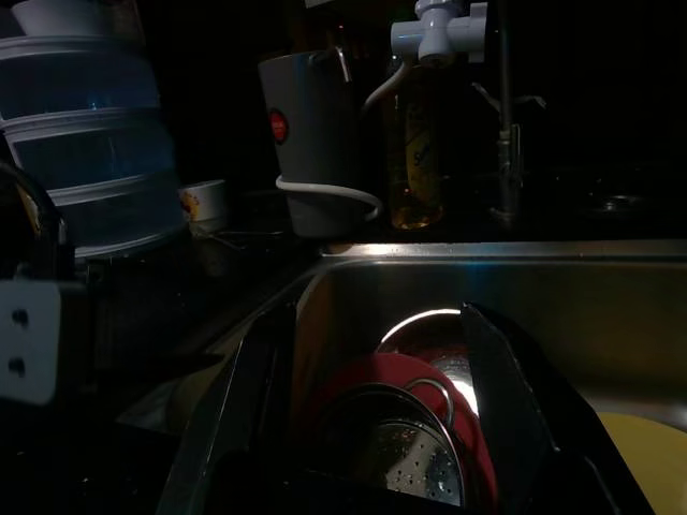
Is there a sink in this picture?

Yes, a metal one.

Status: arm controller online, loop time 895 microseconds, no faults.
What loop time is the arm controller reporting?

895 microseconds

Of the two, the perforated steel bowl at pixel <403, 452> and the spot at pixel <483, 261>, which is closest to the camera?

perforated steel bowl at pixel <403, 452>

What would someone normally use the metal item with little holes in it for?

It is normally used for draining or straining liquid from food.

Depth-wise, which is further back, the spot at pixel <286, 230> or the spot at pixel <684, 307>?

spot at pixel <286, 230>

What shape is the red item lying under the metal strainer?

It is round.

